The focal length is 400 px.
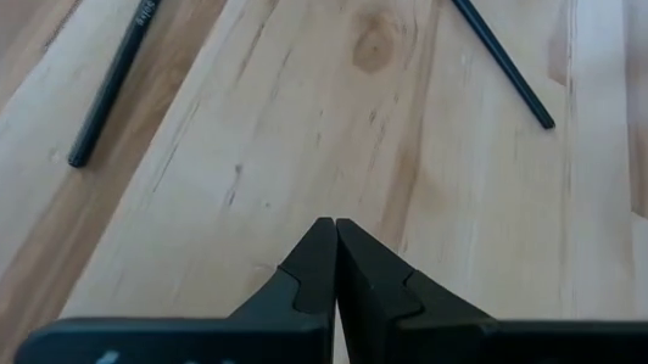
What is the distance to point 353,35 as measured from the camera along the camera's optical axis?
0.581 feet

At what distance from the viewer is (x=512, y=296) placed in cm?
16.6

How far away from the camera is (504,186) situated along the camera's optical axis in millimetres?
182

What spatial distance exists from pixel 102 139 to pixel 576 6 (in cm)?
27.6

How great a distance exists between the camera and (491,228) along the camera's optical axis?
0.566ft

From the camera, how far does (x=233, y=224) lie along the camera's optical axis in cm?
13.3

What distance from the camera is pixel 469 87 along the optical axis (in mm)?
193

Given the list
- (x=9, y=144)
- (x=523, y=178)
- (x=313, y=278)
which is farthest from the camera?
(x=523, y=178)

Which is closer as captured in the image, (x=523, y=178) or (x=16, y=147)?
(x=16, y=147)

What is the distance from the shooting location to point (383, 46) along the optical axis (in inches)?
7.14

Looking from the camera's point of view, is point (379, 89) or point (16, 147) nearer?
point (16, 147)

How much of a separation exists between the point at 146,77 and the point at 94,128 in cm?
2.6

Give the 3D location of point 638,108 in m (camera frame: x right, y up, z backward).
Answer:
(0.184, 0.043, -0.238)

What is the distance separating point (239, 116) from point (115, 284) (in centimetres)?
7.0

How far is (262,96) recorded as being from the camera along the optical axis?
15.1 cm

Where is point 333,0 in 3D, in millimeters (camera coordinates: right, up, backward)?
(4, 83, -179)

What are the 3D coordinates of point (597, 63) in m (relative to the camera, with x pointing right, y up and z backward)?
(0.161, 0.070, -0.237)

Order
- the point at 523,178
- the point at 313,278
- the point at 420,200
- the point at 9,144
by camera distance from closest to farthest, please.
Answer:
the point at 313,278 → the point at 9,144 → the point at 420,200 → the point at 523,178

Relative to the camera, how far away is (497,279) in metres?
0.17

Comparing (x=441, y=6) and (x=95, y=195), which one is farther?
(x=441, y=6)

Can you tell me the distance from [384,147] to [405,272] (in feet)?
0.31

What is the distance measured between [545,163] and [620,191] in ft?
0.16

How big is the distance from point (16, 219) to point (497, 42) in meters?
0.22
